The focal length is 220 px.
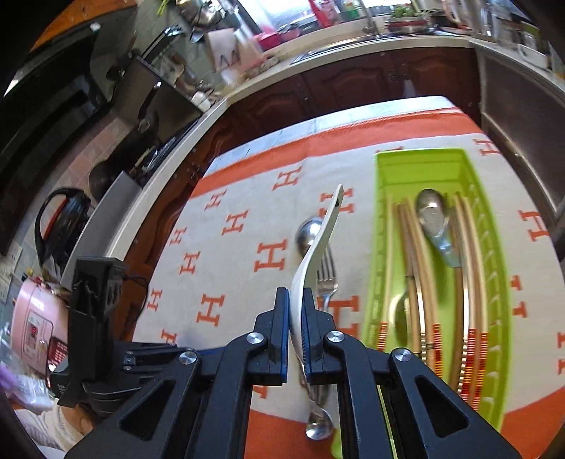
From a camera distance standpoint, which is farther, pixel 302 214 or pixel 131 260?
pixel 131 260

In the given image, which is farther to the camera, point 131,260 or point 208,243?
point 131,260

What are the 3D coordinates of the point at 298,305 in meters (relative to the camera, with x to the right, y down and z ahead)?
(0.003, 0.031, 0.103)

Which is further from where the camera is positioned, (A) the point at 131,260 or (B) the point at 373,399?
(A) the point at 131,260

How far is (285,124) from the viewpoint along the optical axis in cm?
88.1

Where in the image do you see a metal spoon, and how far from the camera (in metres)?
(433,219), 0.190 metres

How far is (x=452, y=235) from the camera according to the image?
177 mm

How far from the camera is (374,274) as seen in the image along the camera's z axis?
160 mm

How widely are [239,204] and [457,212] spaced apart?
1.134ft

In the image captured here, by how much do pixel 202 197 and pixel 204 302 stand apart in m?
0.292

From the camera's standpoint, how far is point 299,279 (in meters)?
0.119

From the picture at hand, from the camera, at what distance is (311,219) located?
0.925 feet

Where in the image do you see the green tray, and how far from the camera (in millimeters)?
(388, 170), 240 millimeters

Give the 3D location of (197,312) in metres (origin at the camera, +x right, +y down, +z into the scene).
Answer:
(-0.140, 0.103, 0.285)

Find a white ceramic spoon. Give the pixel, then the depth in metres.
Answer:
(320, 244), 0.146 metres

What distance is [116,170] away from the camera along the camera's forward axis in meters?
0.659

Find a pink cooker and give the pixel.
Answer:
[39,318]

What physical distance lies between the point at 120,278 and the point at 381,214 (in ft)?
0.854

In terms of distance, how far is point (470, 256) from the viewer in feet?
0.515

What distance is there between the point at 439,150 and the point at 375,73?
70.0 cm

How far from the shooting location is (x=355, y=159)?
0.317m
